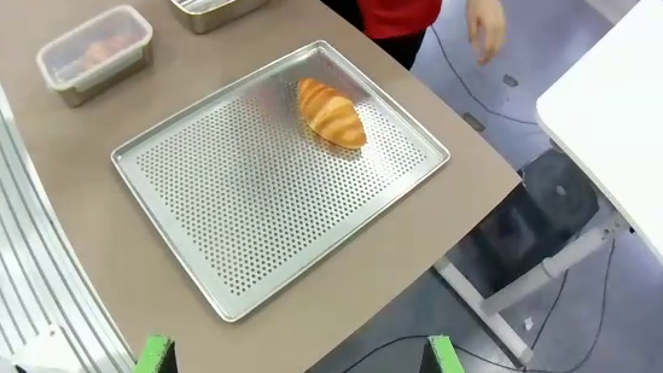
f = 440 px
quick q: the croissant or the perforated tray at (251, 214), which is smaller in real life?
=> croissant
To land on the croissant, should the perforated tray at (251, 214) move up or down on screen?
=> up
